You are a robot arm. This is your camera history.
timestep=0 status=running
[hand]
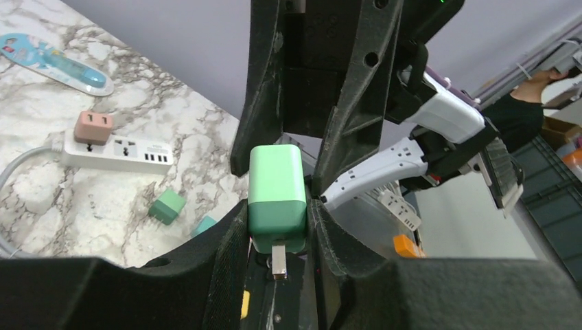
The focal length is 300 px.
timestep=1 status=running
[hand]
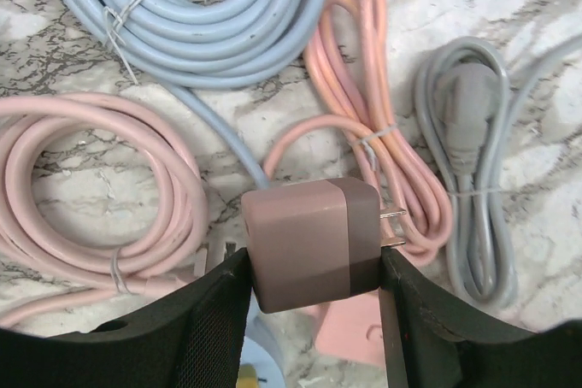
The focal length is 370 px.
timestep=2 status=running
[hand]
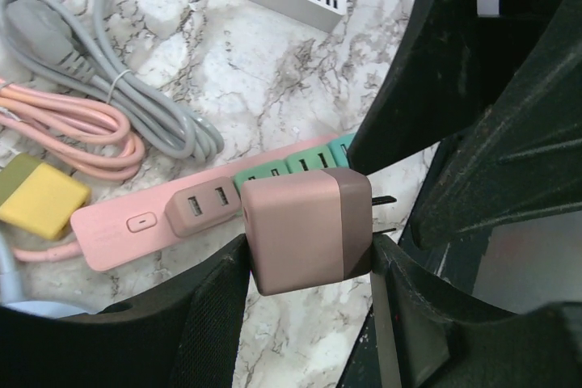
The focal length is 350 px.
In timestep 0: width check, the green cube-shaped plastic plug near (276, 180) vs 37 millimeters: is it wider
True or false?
False.
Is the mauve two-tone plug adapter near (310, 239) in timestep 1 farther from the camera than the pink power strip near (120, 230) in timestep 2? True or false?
False.
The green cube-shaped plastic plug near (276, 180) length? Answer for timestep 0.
Approx. 53 millimeters.
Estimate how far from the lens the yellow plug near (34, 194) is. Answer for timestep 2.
Approx. 214 millimeters.
